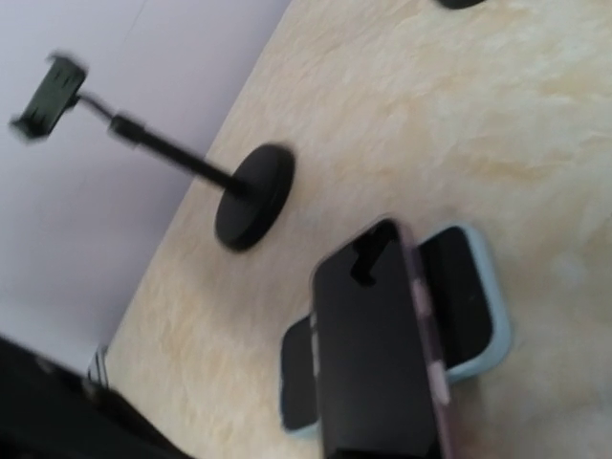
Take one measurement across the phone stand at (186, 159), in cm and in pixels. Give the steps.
Physical size ~ 22.0 cm
Edge pixels: (42, 82), (280, 210)
Apparent size = sqrt((280 - 42)**2 + (210 - 82)**2) = 270 px
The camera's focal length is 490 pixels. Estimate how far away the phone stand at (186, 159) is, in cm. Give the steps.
Depth = focal length * physical size / apparent size = 490 * 22.0 / 270 = 39.9 cm
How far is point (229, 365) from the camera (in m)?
0.377
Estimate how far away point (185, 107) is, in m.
0.695
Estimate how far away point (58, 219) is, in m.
0.648
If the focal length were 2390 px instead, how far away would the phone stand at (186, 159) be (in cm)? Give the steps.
Depth = focal length * physical size / apparent size = 2390 * 22.0 / 270 = 194.7 cm
